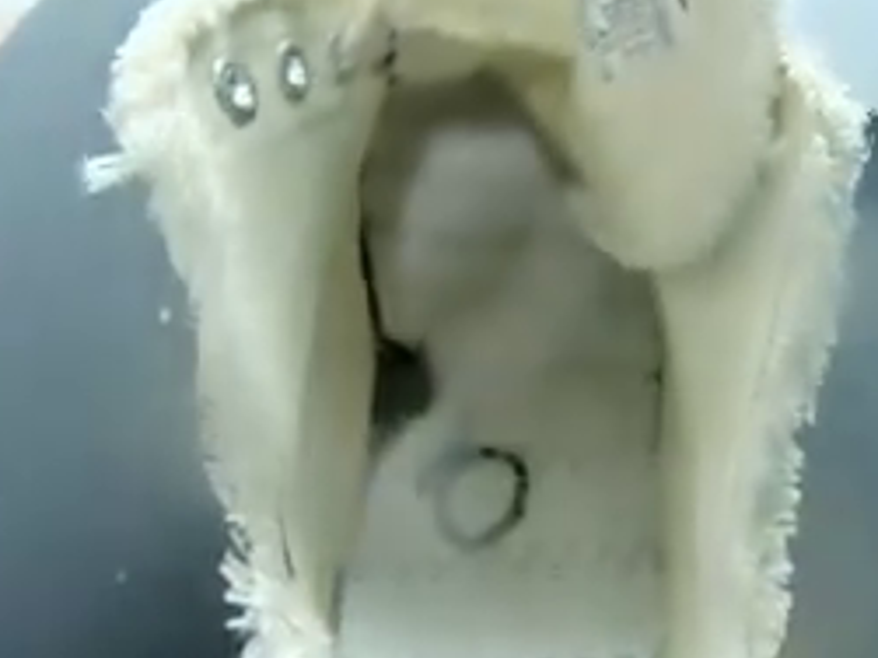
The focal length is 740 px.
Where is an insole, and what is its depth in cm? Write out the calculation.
Position in the image: (536, 554)
Opposite edges: (365, 526), (659, 526)
Size in pixels = 659 - 365 = 294 px
Physical size ≈ 5.8 cm
Depth = focal length · physical size / size in pixels = 740 · 5.8 / 294 = 14.6 cm
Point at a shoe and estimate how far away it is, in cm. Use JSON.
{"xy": [473, 306], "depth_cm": 17.5}
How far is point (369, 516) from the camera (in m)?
0.142
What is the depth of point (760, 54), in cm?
8.6
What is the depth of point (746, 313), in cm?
9.8
